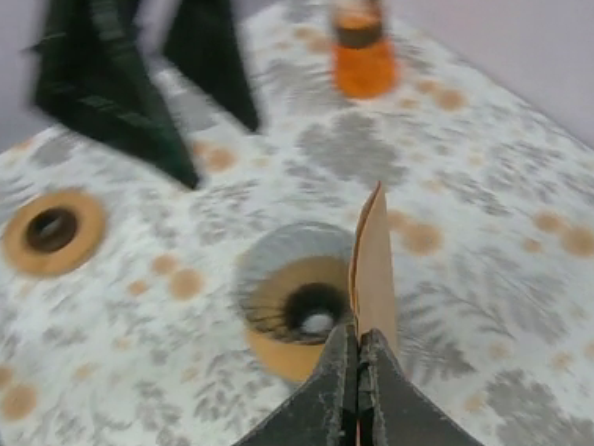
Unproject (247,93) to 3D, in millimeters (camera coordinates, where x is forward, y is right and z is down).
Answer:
(369, -28, -74)

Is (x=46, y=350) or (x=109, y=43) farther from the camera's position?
(x=46, y=350)

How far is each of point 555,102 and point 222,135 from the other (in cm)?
42.1

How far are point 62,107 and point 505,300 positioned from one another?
1.513ft

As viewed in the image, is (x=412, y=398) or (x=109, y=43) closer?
(x=412, y=398)

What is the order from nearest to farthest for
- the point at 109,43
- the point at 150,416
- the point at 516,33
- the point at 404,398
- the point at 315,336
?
the point at 404,398
the point at 109,43
the point at 315,336
the point at 150,416
the point at 516,33

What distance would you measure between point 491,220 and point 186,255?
13.66 inches

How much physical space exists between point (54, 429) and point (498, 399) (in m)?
0.434

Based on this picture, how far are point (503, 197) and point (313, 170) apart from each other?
0.754ft

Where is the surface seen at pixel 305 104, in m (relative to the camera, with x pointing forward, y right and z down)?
(0.833, 0.013, -0.156)

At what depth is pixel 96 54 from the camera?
300 millimetres

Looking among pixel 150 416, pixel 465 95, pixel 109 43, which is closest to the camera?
pixel 109 43

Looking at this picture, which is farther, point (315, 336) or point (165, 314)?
point (165, 314)

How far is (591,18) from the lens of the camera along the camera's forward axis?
622 mm

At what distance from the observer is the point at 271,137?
0.808 metres

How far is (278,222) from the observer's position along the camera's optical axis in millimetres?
723

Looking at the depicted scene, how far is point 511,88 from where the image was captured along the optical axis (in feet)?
2.577

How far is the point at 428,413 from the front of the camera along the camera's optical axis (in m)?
0.090

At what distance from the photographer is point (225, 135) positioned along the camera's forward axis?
0.823m

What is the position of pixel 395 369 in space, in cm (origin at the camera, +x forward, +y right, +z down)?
(11.2, 1.8, 2.7)

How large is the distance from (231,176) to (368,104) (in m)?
0.202

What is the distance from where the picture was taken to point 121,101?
30.9 cm

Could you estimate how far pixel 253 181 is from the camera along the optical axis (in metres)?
0.768
